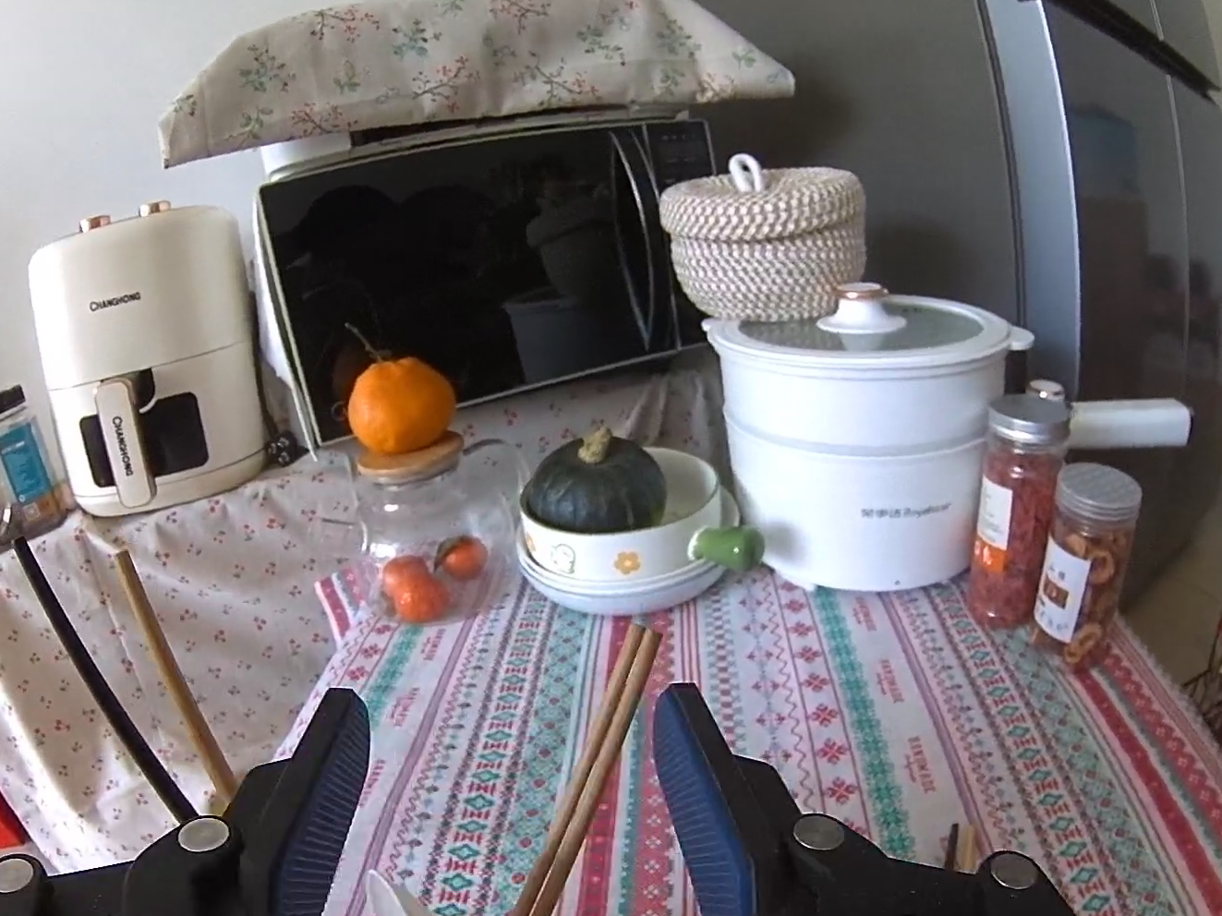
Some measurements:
Hit the white pot at (853, 449) sideways toward the nearest side edge of the frame. Which way is that, right or left?

right

If this photo were cropped to just its left half, would most of the white pot at (853, 449) survive the crop?

no

